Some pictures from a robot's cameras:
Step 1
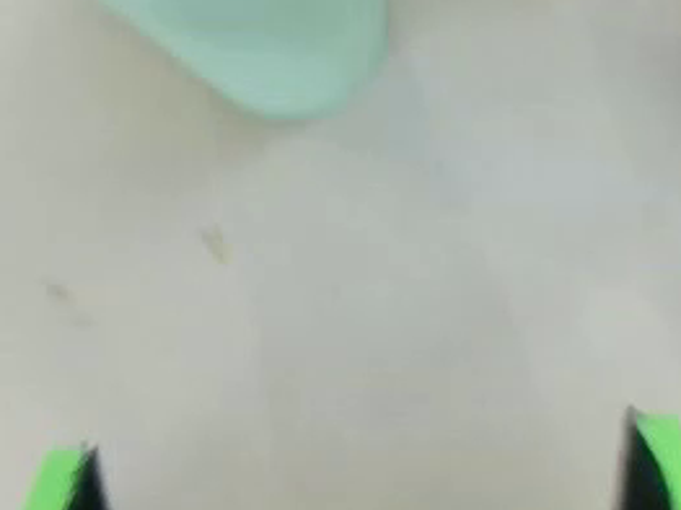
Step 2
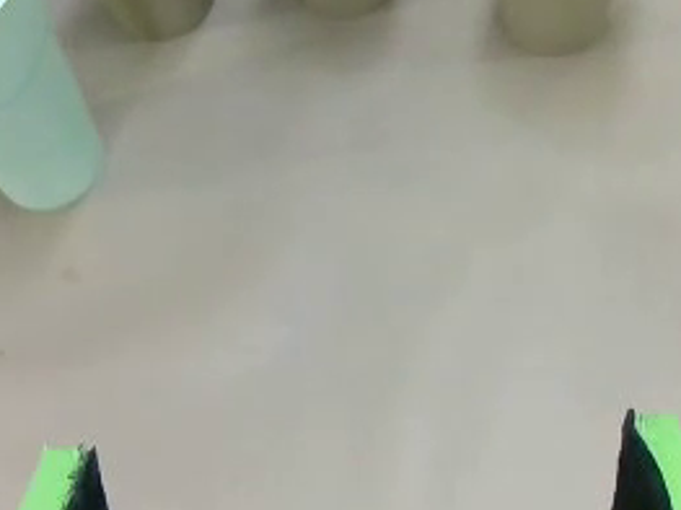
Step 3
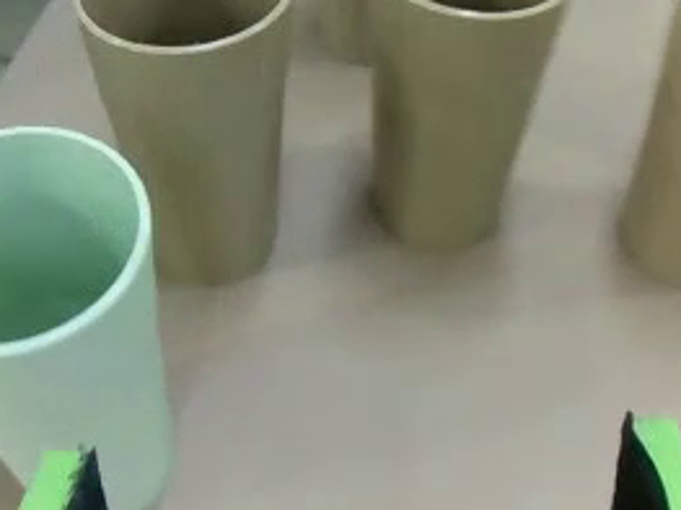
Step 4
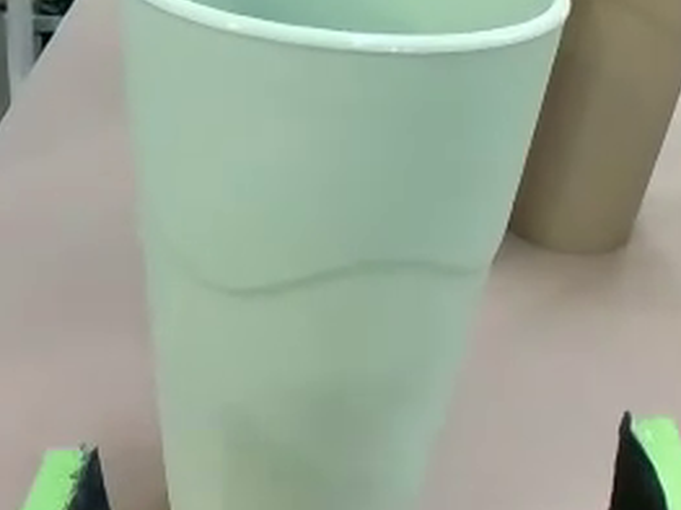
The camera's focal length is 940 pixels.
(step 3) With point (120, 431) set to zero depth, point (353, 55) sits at 24 centimeters.
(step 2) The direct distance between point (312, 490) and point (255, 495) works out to 3 centimeters.
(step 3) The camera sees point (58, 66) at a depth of 54 centimeters.
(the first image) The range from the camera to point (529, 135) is 30 centimeters.
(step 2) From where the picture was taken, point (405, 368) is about 46 centimeters away.
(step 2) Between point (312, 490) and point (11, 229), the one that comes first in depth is point (312, 490).
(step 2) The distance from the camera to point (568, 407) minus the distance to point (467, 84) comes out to -9 centimeters.
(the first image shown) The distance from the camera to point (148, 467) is 31 centimeters.
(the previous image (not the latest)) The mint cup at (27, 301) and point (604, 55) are 40 centimeters apart.
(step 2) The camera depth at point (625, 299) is 47 centimeters.
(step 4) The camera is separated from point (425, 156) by 16 centimeters.
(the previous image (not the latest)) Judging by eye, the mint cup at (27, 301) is 33 centimeters from the camera.
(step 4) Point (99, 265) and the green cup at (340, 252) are 21 centimeters apart.
